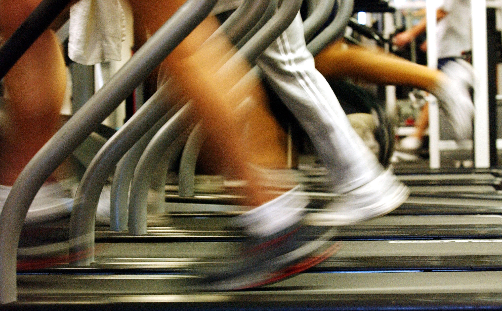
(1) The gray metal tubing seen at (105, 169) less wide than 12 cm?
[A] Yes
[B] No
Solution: [A] Yes
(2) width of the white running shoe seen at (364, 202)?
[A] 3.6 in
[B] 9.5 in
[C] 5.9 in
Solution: [A] 3.6 in
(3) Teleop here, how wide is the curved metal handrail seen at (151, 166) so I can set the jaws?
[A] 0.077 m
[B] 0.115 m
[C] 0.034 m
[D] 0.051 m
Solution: [D] 0.051 m
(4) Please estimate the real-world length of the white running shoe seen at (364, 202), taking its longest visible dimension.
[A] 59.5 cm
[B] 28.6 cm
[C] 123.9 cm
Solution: [B] 28.6 cm
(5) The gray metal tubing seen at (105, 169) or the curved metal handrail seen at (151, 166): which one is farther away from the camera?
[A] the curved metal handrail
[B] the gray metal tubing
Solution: [A] the curved metal handrail
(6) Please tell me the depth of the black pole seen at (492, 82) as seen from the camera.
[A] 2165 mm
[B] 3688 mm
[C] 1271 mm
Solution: [B] 3688 mm
